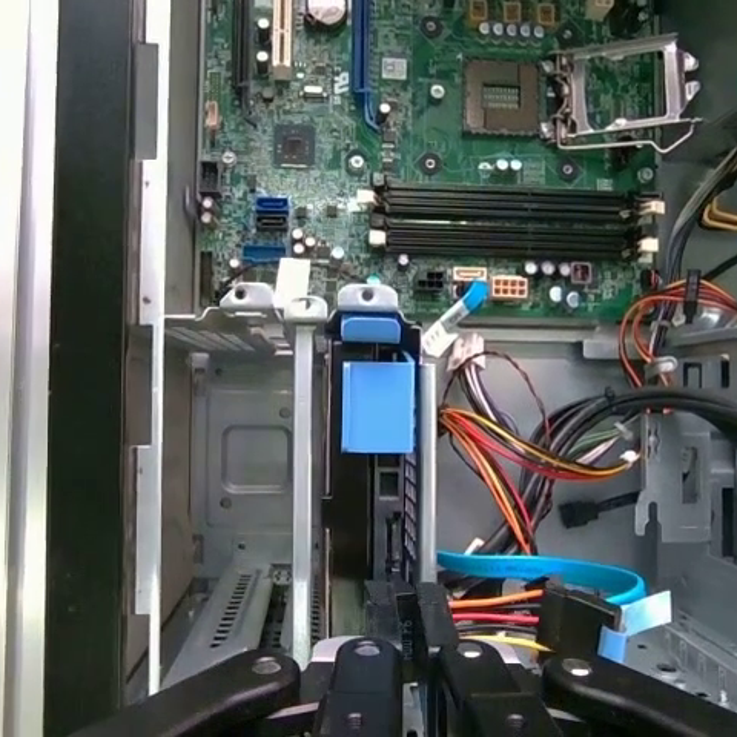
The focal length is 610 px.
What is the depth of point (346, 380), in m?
0.172
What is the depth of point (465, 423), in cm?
27.3
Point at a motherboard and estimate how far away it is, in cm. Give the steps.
Location: (375, 146)
Edge pixels: (200, 160), (654, 160)
Apparent size = 654 - 200 = 454 px
True size ≈ 24.2 cm
Depth = focal length * true size / apparent size = 610 * 24.2 / 454 = 32.5 cm
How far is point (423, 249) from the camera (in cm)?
31.2
